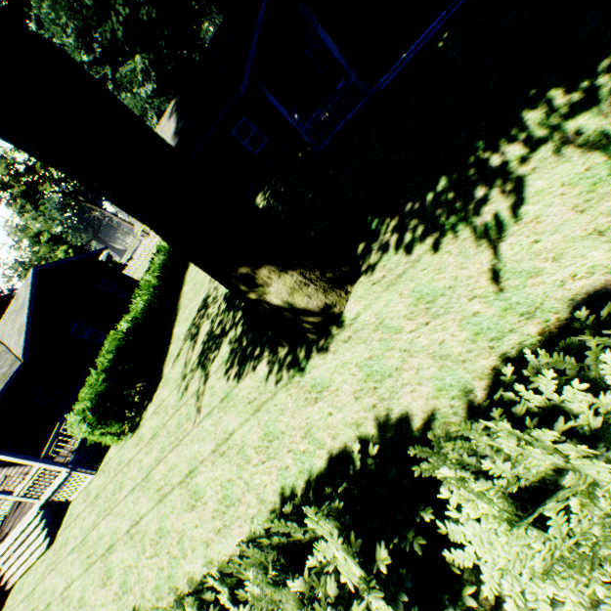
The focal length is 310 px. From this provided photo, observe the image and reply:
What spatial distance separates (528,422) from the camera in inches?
103

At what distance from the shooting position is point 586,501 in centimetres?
213

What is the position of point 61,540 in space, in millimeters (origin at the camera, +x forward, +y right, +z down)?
(12193, -9602, 9227)

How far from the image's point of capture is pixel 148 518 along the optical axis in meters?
8.12

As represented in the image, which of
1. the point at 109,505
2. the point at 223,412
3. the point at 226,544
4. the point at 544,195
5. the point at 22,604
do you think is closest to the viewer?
the point at 544,195

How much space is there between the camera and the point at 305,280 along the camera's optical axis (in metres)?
6.08

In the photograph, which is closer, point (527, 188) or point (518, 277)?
point (518, 277)

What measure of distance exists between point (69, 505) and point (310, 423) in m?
14.7

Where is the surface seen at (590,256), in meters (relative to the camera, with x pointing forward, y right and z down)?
(3.69, 3.36, -0.57)

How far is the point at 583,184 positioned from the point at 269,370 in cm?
645

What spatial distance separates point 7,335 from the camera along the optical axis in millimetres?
16709

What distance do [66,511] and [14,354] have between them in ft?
24.9

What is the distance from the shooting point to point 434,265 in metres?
5.37

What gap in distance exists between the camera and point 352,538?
2.83m

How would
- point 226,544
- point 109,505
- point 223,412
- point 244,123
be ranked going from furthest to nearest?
point 244,123
point 109,505
point 223,412
point 226,544

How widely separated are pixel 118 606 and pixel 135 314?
1148cm

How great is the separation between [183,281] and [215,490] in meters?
15.4

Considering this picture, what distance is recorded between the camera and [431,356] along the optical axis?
4.54 m

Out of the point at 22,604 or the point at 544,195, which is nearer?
the point at 544,195

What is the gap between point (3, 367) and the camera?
14.1 meters

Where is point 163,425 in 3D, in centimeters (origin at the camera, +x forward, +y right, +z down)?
(1045, -476, 404)

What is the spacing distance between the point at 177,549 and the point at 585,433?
7.67m

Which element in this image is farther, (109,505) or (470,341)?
(109,505)
